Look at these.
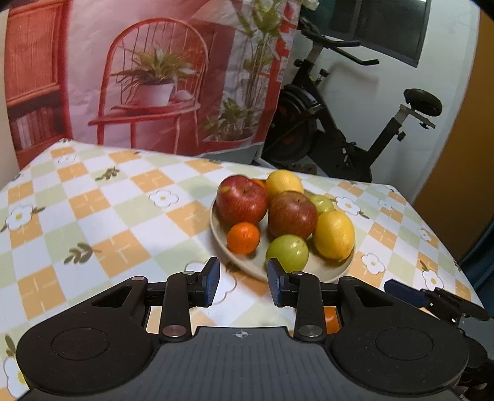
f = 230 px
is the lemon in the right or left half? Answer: Right
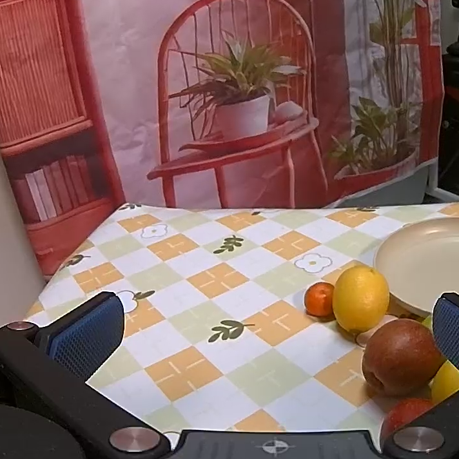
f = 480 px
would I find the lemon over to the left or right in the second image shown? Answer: Right
